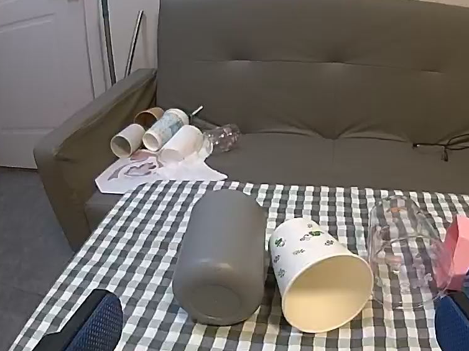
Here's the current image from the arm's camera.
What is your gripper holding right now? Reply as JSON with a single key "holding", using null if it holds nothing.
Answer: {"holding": null}
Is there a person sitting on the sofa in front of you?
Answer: No, nobody is sitting on the sofa.
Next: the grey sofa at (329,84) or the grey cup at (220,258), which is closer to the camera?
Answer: The grey cup is closest.
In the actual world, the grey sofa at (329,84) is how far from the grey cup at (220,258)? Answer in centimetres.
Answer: I get 95.0 centimetres.
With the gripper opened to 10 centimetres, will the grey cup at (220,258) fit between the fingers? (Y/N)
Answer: Y
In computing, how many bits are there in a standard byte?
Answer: Eight bits
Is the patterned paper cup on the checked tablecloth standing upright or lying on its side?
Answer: It is lying on its side, with its open end facing towards the camera.
